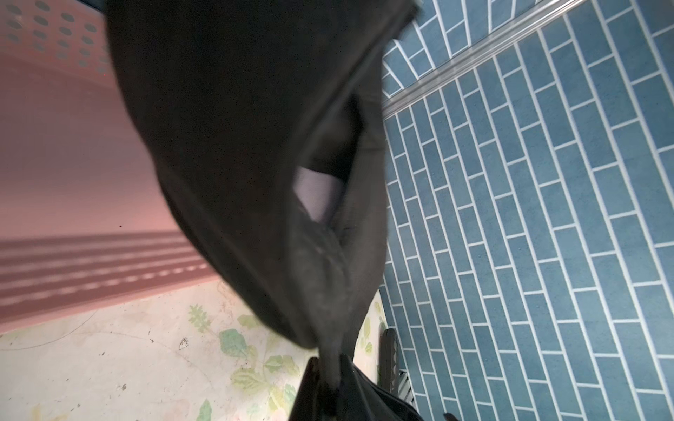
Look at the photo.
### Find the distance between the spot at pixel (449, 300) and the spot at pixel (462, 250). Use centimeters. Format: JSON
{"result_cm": 13}

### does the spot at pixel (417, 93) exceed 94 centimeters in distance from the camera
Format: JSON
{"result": false}

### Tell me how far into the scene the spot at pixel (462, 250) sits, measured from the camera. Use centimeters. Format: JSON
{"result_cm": 62}

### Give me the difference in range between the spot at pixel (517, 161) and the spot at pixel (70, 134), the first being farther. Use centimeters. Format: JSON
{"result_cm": 30}

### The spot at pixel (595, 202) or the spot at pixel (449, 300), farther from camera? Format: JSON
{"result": "spot at pixel (449, 300)"}

